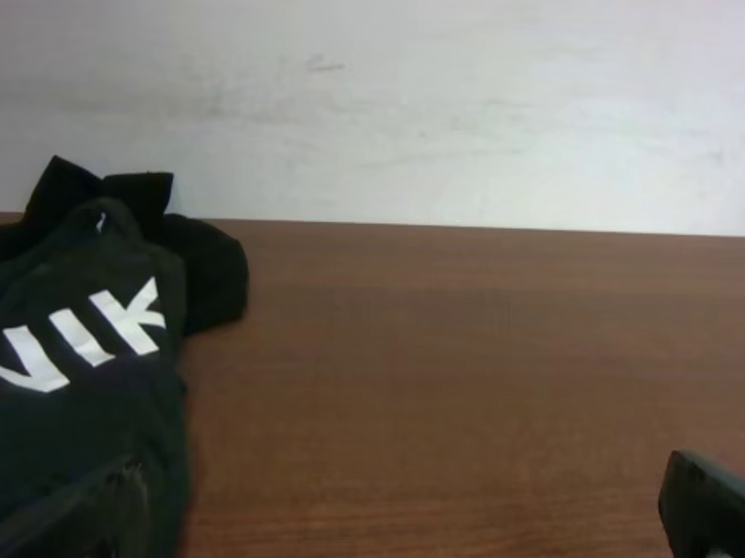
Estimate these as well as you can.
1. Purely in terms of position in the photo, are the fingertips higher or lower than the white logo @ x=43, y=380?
lower
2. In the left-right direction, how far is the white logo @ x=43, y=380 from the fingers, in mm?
231 mm to the left
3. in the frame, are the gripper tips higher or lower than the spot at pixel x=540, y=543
higher
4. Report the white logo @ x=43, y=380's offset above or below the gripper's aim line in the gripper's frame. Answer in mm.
123 mm down
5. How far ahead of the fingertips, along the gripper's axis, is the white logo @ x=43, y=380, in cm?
20.2 cm
